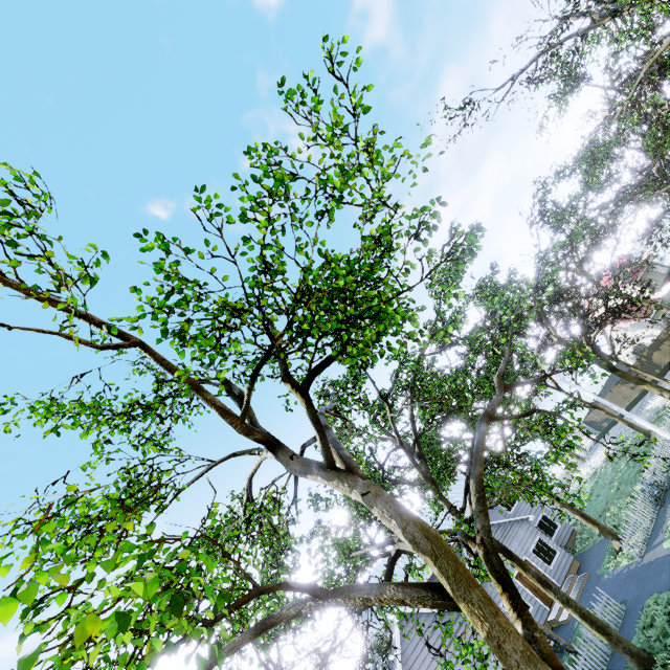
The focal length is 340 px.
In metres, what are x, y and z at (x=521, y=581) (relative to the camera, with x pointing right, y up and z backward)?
(11.47, -15.13, -20.56)

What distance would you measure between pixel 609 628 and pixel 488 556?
12360 millimetres

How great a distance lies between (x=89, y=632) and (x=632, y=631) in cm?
1967

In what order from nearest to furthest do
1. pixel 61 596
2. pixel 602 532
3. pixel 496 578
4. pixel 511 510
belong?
pixel 61 596
pixel 496 578
pixel 602 532
pixel 511 510

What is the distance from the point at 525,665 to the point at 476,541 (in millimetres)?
1361

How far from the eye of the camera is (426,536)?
4680 mm

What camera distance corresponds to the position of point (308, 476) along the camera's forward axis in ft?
19.7

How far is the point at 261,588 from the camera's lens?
4797 millimetres

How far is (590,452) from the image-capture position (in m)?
41.2

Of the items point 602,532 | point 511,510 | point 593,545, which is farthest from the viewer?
point 511,510

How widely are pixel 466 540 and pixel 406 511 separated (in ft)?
3.96

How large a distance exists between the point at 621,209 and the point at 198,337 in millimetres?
21503

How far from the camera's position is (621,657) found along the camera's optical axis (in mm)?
12531

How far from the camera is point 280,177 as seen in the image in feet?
15.1

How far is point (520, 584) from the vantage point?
20.4 m

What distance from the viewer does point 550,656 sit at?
3898 millimetres

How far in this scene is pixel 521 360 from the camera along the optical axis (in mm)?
18469

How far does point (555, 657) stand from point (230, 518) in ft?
38.9

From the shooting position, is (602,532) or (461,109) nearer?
(602,532)

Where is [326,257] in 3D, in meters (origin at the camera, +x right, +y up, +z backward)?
(-0.15, 1.29, -5.55)

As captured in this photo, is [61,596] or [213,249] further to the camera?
[213,249]

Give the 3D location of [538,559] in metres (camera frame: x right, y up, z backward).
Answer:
(12.97, -14.31, -21.34)

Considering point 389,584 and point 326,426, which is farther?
point 326,426
